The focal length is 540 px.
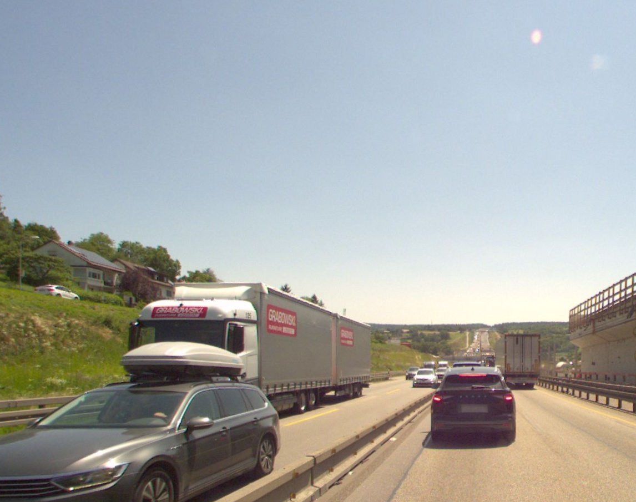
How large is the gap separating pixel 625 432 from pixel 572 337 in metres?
35.2

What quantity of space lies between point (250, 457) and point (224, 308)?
811cm

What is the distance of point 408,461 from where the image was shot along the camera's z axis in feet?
27.5

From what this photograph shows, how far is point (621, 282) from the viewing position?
27.6m

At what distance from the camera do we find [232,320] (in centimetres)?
1519

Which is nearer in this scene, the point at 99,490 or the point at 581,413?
the point at 99,490

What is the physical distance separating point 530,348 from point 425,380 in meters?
8.75

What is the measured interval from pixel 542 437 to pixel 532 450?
1867 millimetres

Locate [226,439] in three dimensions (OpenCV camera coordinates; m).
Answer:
(-1.11, 2.30, 6.89)

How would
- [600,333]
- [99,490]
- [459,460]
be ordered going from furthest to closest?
[600,333] → [459,460] → [99,490]

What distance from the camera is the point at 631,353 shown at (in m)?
28.6

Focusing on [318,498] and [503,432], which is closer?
[318,498]

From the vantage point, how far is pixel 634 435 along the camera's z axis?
10212 millimetres

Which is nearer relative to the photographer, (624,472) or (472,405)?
(624,472)

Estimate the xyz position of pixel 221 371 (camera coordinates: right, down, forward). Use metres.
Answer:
(-1.31, 1.71, 8.09)

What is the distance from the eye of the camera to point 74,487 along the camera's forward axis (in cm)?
569

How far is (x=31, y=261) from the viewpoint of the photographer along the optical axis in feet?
274

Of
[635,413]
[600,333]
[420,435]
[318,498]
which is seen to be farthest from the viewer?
[600,333]

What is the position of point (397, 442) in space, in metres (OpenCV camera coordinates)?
(1.57, 3.90, 10.77)

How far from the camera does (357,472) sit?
787 centimetres

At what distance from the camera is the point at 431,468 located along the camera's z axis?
7872 mm

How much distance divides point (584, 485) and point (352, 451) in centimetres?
393

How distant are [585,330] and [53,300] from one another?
45204 millimetres
